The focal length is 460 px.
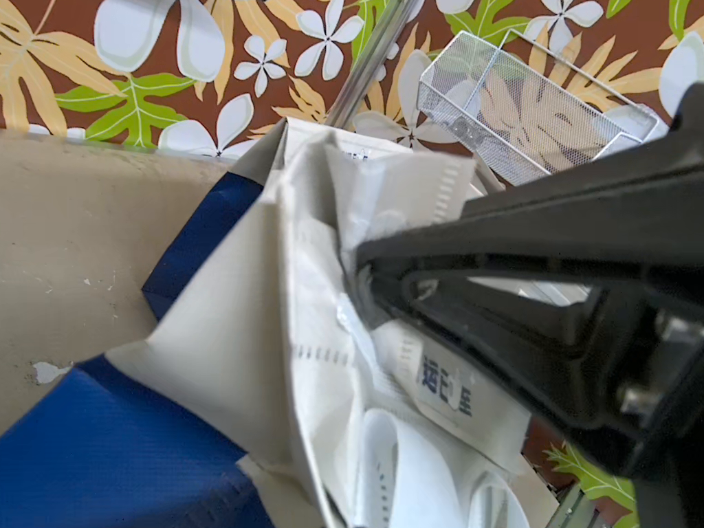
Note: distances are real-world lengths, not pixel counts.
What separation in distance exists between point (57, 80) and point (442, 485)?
2.231 feet

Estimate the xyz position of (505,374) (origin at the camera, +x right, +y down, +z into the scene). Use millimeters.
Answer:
(38, 26, 114)

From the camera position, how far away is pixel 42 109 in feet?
2.010

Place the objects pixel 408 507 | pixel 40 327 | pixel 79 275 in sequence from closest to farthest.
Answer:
pixel 408 507
pixel 40 327
pixel 79 275

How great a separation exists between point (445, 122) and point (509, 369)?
62.2 centimetres

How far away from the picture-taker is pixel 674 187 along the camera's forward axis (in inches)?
3.55

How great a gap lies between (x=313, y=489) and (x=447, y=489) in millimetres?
49

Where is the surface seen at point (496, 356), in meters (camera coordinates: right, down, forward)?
(0.036, 0.022, 0.114)

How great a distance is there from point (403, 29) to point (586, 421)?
87.7 centimetres

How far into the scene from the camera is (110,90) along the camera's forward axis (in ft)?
2.132

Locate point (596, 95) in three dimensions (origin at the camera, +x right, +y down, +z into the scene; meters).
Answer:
(0.338, -0.216, 0.659)

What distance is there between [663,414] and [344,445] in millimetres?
65

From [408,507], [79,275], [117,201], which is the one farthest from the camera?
[117,201]

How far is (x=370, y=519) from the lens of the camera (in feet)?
0.324

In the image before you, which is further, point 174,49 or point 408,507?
point 174,49

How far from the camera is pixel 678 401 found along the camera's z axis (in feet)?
0.286

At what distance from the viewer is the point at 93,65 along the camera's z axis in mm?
616

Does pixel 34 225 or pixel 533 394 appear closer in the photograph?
pixel 533 394

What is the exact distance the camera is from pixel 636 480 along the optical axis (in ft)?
0.345

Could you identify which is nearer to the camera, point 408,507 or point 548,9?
point 408,507

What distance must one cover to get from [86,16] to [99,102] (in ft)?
0.354

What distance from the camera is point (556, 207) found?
9.8 cm

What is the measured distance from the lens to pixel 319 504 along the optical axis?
8.9 centimetres
